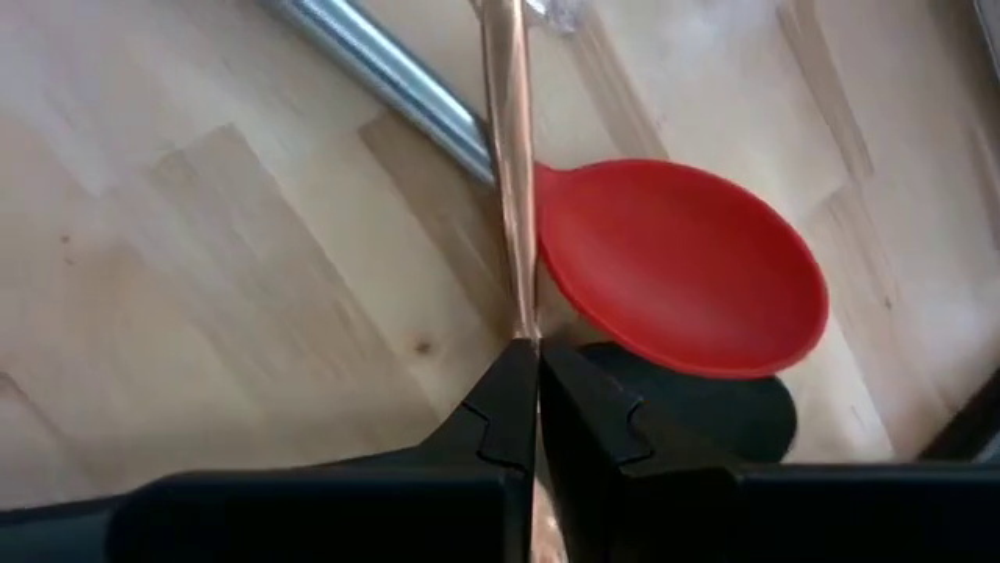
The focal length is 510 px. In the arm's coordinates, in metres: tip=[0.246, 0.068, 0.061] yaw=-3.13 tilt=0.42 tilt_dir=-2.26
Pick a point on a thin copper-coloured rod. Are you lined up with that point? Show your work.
Thin copper-coloured rod: at (521, 313)
Where the gripper would land: (469, 320)
Offset right in the image ≈ 0.018 m
Offset up in the image ≈ 0.003 m
Image right, in the arm's axes = (cos(yaw), sin(yaw)) = (cos(-3.13), sin(-3.13)) = (-1.000, -0.012)
Image up, in the arm's axes = (-sin(yaw), cos(yaw)) = (0.012, -1.000)
Move = offset right × image right + offset up × image up = 0.018 × (-1.000, -0.012) + 0.003 × (0.012, -1.000) = (-0.018, -0.003) m
Goal = tip + move = (0.246, 0.068) + (-0.018, -0.003) = (0.228, 0.065) m
Length of the move = √((-0.018)² + (-0.003)²) = 0.018 m
Lined up (within 0.02 m)? 0.018 < 0.02, so yes
